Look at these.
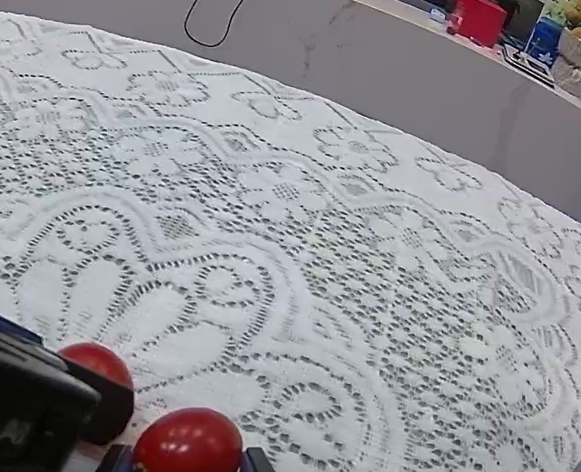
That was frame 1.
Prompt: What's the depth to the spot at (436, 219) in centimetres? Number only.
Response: 33.5

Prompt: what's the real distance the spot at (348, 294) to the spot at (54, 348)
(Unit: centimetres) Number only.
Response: 13.5

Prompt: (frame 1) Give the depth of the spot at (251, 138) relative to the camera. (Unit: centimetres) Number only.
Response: 34.6

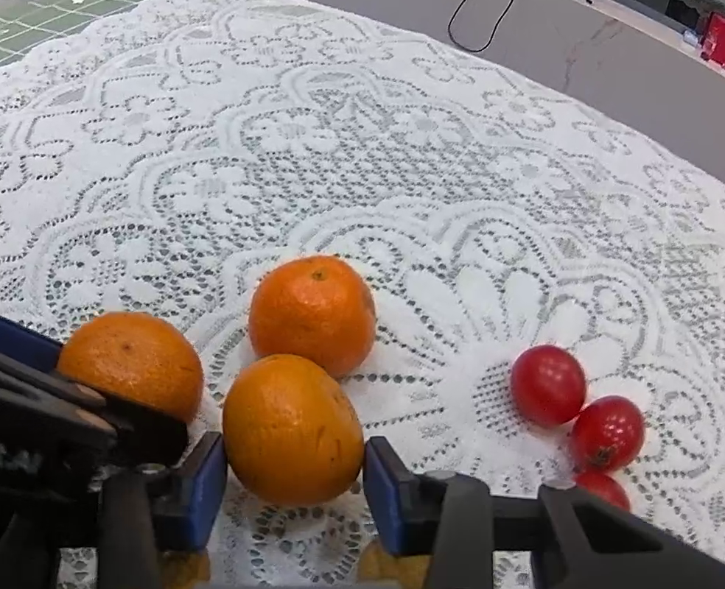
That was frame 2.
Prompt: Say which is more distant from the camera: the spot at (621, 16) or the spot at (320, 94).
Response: spot at (621, 16)

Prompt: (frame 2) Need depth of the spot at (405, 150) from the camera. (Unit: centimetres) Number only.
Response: 33.2

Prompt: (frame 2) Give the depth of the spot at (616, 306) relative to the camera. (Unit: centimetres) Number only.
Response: 26.7

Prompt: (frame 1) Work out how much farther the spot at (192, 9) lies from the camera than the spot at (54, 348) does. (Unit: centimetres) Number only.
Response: 124.7

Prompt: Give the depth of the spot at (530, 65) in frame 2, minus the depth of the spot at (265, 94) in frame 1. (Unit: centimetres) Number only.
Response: 97.7

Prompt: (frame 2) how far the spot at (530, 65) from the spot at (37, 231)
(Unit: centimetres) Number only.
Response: 143.6

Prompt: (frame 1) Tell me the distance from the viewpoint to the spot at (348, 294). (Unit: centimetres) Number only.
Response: 25.5

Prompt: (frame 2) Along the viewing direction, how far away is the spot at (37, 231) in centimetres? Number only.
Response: 23.9

